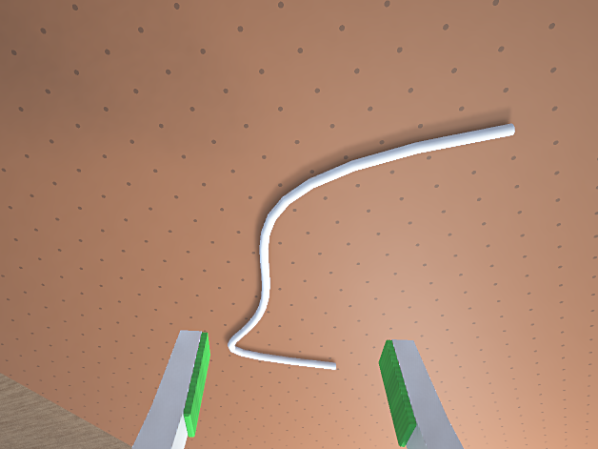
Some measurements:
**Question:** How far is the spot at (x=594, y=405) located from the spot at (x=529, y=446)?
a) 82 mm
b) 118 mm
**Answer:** b

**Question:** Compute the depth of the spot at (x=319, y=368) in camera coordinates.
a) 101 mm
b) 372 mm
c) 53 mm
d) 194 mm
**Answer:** b

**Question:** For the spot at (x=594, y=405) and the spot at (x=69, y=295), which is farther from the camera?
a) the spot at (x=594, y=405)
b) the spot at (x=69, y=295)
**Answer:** a

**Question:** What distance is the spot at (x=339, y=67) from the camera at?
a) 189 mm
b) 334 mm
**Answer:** a

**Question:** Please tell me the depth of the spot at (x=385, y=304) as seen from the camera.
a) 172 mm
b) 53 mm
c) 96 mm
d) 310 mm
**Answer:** d

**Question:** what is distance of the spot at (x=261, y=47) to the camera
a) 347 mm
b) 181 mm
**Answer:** b

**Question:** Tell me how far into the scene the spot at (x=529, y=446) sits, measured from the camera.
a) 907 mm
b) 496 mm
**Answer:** b

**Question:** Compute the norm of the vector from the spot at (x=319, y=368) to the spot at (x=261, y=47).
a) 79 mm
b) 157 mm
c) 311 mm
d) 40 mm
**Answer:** c

